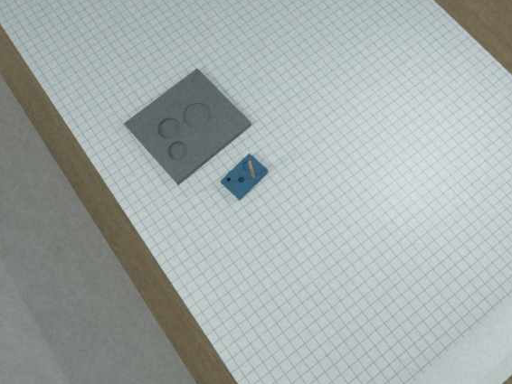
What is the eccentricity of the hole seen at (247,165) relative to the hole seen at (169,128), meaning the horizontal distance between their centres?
17.3 centimeters.
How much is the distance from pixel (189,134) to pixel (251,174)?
15.4 centimeters.
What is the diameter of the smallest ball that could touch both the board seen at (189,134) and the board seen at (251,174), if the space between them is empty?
4.6 centimeters.
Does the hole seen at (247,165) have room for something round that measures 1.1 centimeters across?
Yes.
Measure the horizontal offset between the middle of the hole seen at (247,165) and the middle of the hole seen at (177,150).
13.8 centimeters.
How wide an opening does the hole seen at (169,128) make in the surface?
4.4 centimeters.
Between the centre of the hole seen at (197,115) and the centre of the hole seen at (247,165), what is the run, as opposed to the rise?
14.7 centimeters.
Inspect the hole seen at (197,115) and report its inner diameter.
5.5 centimeters.
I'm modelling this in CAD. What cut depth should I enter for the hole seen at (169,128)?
0.7 centimeters.
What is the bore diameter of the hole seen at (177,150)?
3.7 centimeters.
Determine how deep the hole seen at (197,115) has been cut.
0.4 centimeters.
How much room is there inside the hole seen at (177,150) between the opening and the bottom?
0.7 centimeters.
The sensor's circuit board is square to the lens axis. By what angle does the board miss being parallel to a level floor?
19 degrees.
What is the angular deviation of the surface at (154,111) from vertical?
90 degrees.
